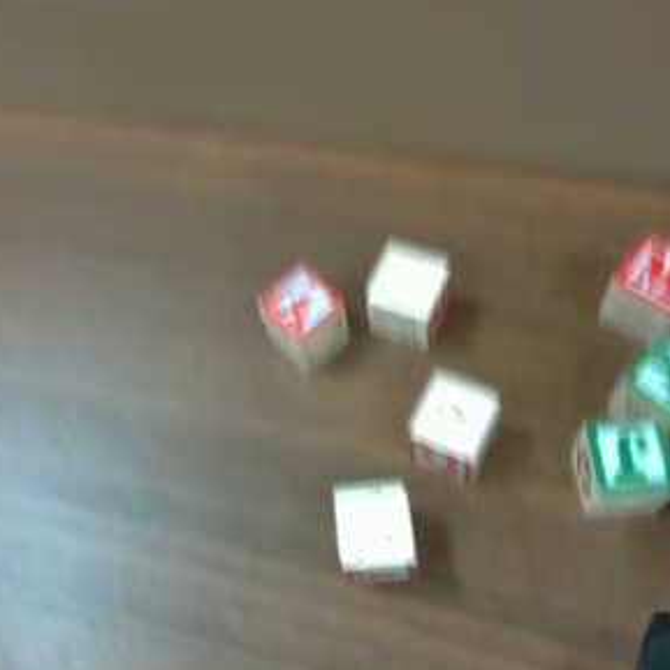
If I'm facing the camera, should I look to my right or left of the green-faced cube near column 668, row 386 to find the pale red-edged cube near column 304, row 314? Answer: right
To group a napkin with the green-faced cube near column 668, row 386, which side of the photo, left or right, should it be placed on? Answer: right
